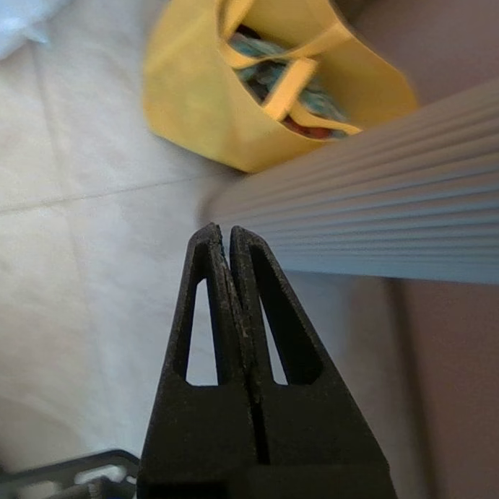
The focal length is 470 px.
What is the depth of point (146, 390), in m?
0.792
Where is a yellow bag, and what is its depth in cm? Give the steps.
Pixel: (204, 112)
Opposite edges: (144, 84), (408, 84)
Size in the image = 408 - 144 = 264 px
Real size ~ 38.0 cm
Distance from the camera = focal length * real size / size in the image = 470 * 38.0 / 264 = 67.7 cm
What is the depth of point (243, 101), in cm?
52.7
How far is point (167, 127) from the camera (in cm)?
73.6
